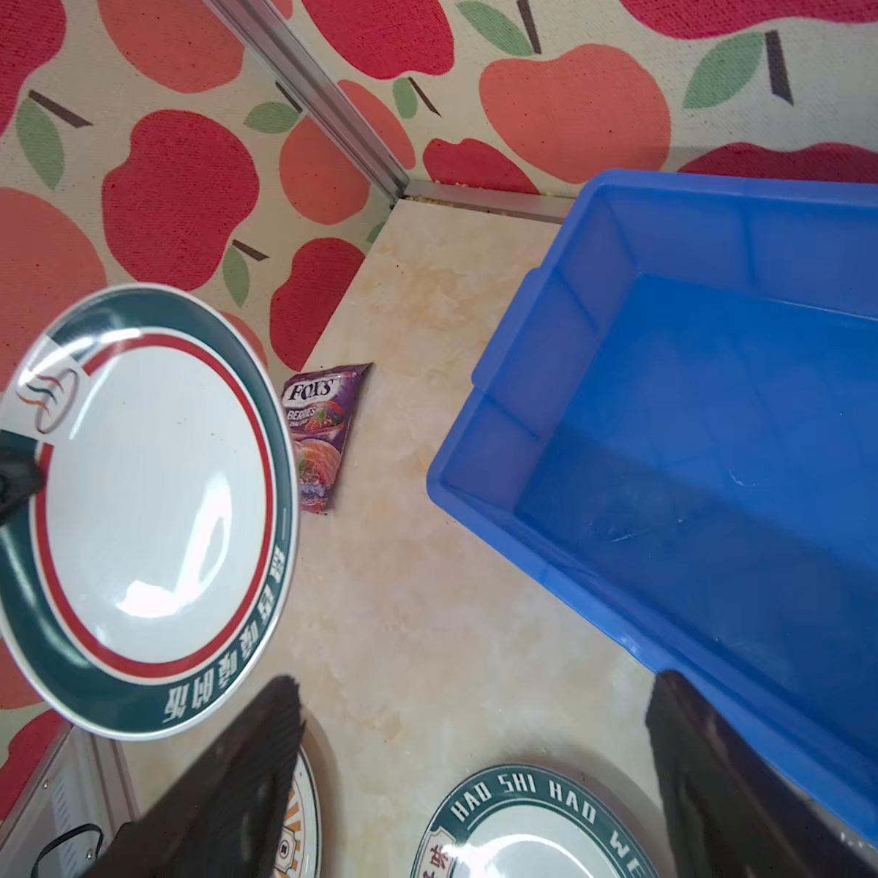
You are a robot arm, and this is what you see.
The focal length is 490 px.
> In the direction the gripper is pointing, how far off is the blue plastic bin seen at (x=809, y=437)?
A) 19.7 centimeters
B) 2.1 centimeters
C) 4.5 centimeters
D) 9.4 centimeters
A
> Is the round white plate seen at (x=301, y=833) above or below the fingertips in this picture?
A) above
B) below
B
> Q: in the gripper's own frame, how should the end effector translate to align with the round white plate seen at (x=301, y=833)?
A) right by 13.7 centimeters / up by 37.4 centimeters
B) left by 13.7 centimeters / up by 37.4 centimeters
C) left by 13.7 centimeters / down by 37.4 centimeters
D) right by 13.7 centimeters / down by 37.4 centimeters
C
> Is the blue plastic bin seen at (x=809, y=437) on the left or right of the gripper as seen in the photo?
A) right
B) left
A
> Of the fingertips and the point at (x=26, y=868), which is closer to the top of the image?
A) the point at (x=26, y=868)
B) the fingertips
B
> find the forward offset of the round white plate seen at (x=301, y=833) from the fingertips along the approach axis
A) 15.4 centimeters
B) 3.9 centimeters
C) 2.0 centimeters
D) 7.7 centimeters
A
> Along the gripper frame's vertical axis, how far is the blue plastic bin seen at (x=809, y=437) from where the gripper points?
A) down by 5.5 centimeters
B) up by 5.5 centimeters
A
